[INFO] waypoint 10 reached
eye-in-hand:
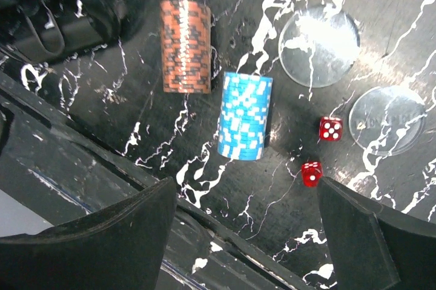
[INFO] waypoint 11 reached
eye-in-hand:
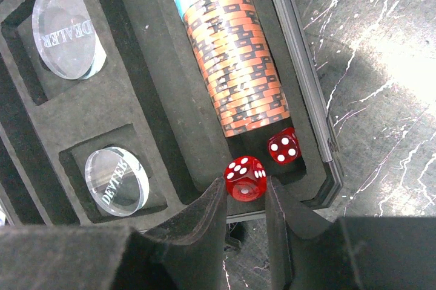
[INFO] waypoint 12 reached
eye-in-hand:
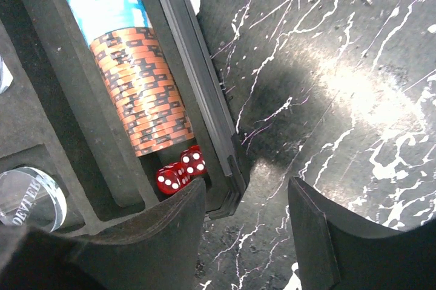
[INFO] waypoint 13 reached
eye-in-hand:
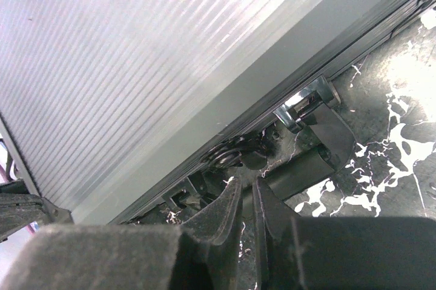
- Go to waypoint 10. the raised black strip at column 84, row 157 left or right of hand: left
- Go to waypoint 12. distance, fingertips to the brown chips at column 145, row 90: 76 millimeters
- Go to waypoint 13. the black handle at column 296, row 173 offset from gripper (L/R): right 36 millimeters
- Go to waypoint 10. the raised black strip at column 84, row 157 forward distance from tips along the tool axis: 106 millimeters
